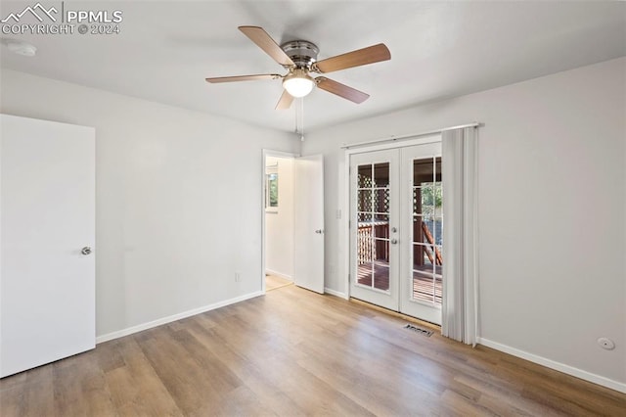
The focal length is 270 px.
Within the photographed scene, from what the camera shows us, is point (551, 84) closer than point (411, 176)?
Yes

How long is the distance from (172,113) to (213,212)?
131 centimetres

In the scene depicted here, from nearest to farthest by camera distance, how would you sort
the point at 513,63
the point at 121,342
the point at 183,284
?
the point at 513,63 → the point at 121,342 → the point at 183,284

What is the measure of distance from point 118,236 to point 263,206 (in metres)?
1.87

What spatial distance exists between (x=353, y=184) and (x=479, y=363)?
98.0 inches

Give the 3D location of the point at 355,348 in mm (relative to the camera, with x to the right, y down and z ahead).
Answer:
(416, 1373, 2684)

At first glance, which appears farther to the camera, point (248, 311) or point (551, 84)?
point (248, 311)

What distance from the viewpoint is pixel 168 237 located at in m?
3.28

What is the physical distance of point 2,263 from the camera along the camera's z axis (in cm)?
222

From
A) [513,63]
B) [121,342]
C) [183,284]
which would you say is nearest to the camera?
[513,63]

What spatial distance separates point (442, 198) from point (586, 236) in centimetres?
117

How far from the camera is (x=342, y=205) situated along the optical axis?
4.08 m

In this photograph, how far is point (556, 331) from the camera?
2.41 meters

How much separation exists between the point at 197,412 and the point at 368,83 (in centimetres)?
302

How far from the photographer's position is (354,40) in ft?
6.33

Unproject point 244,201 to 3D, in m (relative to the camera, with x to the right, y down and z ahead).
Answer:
(-1.00, -0.11, 3.99)

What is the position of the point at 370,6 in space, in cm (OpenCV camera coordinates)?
(33, -117, 159)

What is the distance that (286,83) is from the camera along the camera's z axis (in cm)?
195

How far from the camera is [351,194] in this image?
4.02 m

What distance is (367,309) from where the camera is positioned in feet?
12.0

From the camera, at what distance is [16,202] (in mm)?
2268

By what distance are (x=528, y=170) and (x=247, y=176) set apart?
3.30m

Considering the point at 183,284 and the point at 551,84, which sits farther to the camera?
the point at 183,284
